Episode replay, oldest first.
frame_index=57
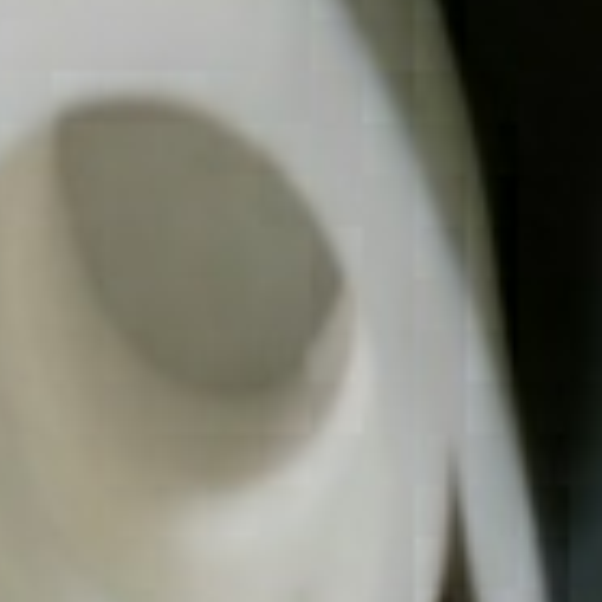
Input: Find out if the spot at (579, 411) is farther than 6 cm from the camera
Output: Yes
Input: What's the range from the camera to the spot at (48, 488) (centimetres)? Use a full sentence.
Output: Looking through the camera, the spot at (48, 488) is about 8.4 cm away.
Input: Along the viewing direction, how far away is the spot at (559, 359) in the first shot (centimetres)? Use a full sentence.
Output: From the lens, the spot at (559, 359) in the first shot is about 8.9 cm away.
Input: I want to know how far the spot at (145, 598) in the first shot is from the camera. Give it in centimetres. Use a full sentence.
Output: Along the camera's viewing axis, the spot at (145, 598) in the first shot is 8.5 cm out.
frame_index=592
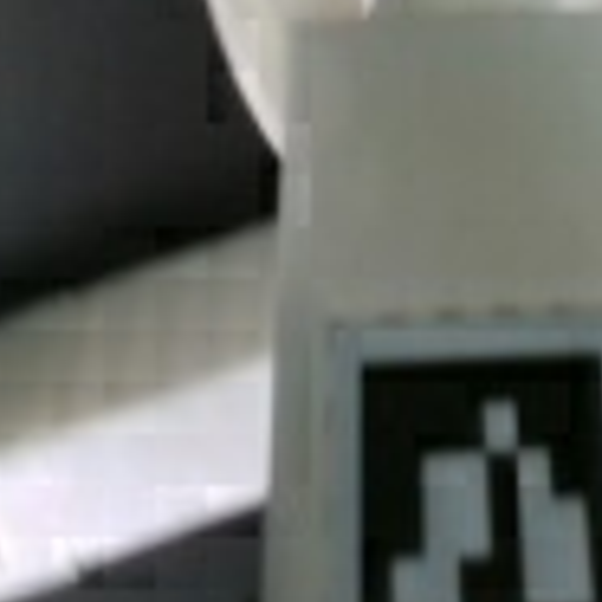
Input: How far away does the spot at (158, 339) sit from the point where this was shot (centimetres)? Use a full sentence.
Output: From where the picture was taken, the spot at (158, 339) is about 22.5 cm away.
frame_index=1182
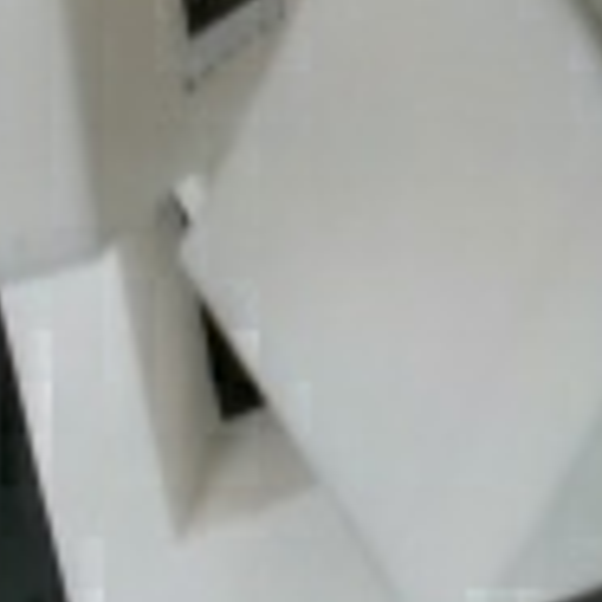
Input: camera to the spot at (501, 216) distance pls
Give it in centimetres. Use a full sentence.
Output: The depth at the spot at (501, 216) is 9.2 cm.
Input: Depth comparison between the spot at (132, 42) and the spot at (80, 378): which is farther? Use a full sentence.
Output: Depth comparison of the spot at (132, 42) and the spot at (80, 378): the farther is the spot at (80, 378).
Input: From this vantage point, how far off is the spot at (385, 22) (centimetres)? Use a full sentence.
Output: The depth at the spot at (385, 22) is 9.1 cm.
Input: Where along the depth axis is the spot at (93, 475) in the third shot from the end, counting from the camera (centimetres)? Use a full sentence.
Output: From where the picture was taken, the spot at (93, 475) in the third shot from the end is about 8.5 cm away.
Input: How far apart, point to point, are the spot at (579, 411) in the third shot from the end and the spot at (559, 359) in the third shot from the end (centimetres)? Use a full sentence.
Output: The distance separating the spot at (579, 411) in the third shot from the end and the spot at (559, 359) in the third shot from the end is roughly 0.4 cm.
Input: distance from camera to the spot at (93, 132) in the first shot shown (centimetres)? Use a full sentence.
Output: The depth of the spot at (93, 132) in the first shot shown is 8.0 cm.
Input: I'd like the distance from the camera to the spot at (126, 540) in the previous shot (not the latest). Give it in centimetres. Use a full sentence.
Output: The depth at the spot at (126, 540) in the previous shot (not the latest) is 22.6 cm.
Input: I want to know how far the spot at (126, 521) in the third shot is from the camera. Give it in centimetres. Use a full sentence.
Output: The distance from the camera to the spot at (126, 521) in the third shot is 17.7 cm.
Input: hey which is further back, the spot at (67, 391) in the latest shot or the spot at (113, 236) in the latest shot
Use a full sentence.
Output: Comparing the spot at (67, 391) in the latest shot with the spot at (113, 236) in the latest shot, the object at greater depth is the spot at (67, 391) in the latest shot.
